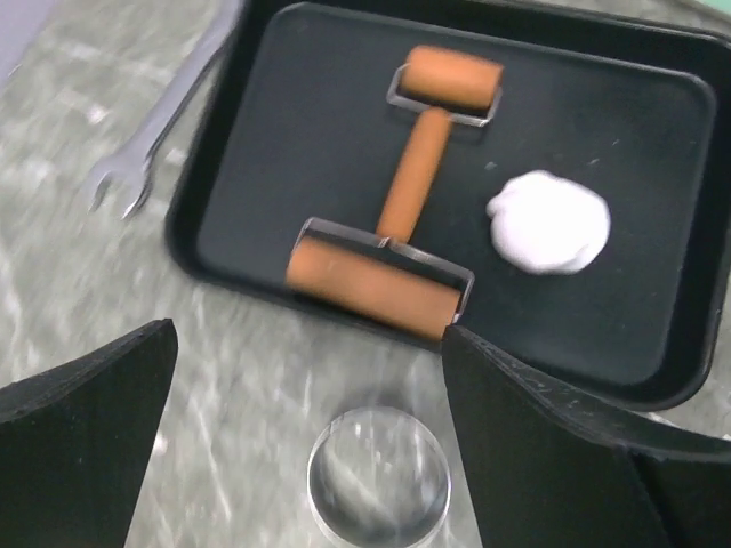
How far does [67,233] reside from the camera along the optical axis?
0.352 m

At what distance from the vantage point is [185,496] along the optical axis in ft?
1.044

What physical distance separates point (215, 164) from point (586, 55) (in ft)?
0.884

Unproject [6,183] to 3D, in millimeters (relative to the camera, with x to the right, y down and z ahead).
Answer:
(-280, -71, 361)

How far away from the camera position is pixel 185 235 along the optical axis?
334 mm

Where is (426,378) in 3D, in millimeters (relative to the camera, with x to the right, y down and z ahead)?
(39, 68, 322)

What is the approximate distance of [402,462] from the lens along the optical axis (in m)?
0.315

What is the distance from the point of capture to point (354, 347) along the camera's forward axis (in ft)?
1.075

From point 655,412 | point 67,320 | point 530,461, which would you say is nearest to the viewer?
point 530,461

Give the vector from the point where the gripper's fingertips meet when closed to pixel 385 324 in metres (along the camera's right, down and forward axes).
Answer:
(0.030, 0.014, 0.167)

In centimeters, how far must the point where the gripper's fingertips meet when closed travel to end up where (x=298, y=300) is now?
18.2

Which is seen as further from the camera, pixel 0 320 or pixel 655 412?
pixel 0 320

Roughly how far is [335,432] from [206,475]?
92 mm

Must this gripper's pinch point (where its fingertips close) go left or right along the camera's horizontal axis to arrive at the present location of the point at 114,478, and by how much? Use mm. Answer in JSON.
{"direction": "left", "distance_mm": 38}

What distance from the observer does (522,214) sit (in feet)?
1.023

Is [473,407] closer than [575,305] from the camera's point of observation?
Yes

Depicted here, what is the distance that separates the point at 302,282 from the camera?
1.014 ft

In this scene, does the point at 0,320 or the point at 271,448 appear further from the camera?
the point at 0,320

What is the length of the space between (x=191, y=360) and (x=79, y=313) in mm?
93

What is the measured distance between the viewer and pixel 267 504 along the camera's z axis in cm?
31.5

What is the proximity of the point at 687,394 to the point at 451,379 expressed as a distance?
0.220m

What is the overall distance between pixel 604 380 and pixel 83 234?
1.218 ft

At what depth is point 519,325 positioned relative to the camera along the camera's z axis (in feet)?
1.062

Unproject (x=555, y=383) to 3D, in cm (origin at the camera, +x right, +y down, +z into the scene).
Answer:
(3.8, 2.2, 10.1)

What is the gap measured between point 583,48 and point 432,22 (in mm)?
105

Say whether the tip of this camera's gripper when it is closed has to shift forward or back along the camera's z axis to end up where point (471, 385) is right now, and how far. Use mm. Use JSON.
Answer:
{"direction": "back", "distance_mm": 28}

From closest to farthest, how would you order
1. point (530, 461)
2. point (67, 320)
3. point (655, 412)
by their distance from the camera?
point (530, 461), point (655, 412), point (67, 320)
